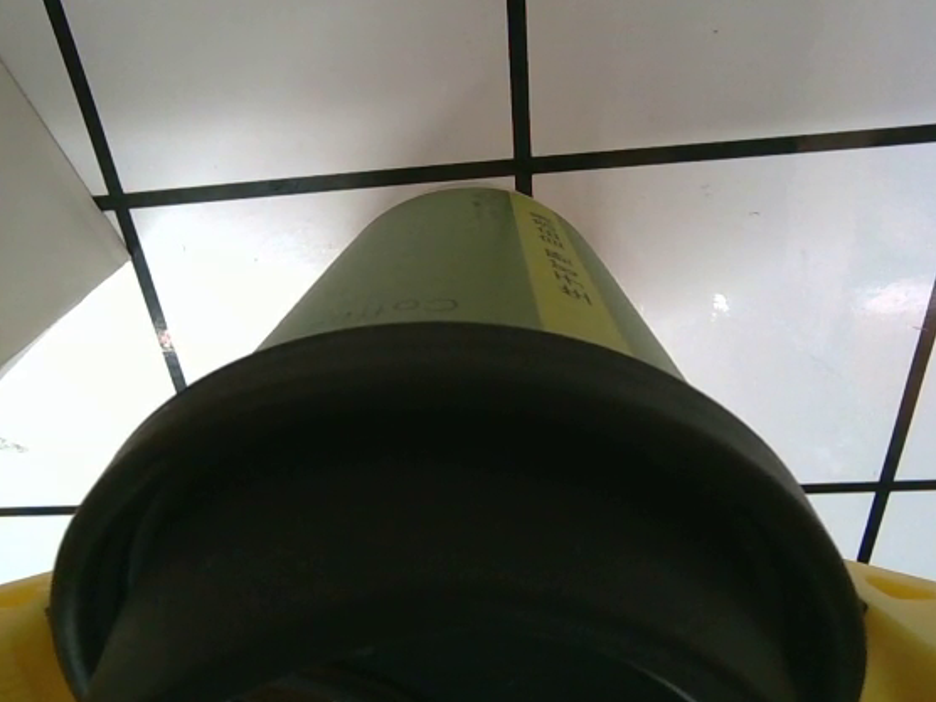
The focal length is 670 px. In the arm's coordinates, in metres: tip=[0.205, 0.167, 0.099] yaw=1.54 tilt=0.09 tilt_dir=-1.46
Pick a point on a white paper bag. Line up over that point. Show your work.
White paper bag: at (5, 241)
Where the gripper would land: (474, 321)
Offset right in the picture: about -0.098 m
Offset up in the picture: about 0.032 m
Picture right, in the arm's axes = (cos(yaw), sin(yaw)) = (cos(1.54), sin(1.54)) = (0.031, 1.000)
Picture up, in the arm's axes = (-sin(yaw), cos(yaw)) = (-1.000, 0.031)
Move = offset right * picture right + offset up * picture up = -0.098 * (0.031, 1.000) + 0.032 * (-1.000, 0.031) = (-0.035, -0.097) m
Target = tip + move = (0.205, 0.167) + (-0.035, -0.097) = (0.170, 0.070) m
Length of the move = sqrt((-0.035)^2 + (-0.097)^2) = 0.103 m
Lined up before moving (within 0.02 m)? 0.103 >= 0.02, so no
